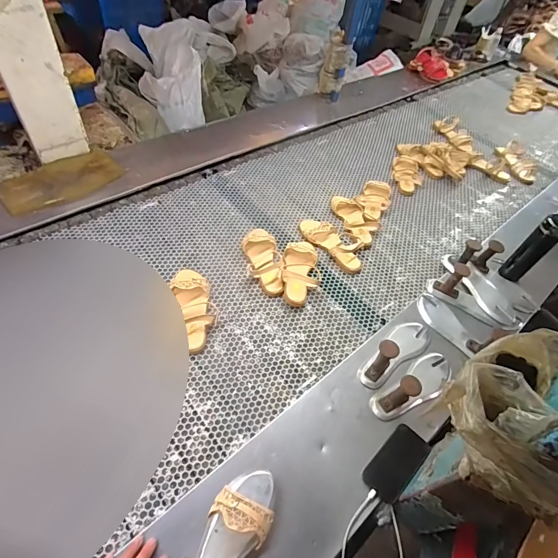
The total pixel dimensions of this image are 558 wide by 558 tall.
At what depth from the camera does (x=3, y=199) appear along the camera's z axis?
3.431 ft

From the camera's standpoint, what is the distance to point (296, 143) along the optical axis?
1.475 m

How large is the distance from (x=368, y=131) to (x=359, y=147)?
0.475 ft

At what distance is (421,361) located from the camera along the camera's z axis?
840mm

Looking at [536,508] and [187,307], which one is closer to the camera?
[536,508]

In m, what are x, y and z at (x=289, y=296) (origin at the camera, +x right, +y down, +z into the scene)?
(0.029, 0.046, 0.945)

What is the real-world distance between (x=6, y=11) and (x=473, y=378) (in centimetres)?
124.0

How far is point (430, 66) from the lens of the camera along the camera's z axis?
1.995m

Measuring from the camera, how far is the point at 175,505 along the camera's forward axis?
2.070 feet

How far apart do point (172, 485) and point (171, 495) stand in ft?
0.056

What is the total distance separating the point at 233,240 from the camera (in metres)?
1.097

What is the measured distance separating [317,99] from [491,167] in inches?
32.90

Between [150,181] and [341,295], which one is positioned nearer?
[341,295]

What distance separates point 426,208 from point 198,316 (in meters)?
0.931

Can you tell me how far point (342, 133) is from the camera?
5.232ft

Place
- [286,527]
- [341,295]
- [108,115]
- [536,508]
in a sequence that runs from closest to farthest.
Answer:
[536,508], [286,527], [341,295], [108,115]

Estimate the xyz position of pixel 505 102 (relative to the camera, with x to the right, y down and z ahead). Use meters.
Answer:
(1.298, -1.011, 2.030)

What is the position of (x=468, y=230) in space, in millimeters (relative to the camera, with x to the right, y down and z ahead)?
(668, -172, 1251)

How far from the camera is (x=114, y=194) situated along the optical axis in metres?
1.134

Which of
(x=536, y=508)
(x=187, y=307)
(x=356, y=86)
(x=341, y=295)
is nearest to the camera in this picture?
(x=536, y=508)

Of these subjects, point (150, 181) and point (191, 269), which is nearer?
point (191, 269)

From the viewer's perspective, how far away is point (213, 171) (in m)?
1.300

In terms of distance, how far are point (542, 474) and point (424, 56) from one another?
229.8 centimetres
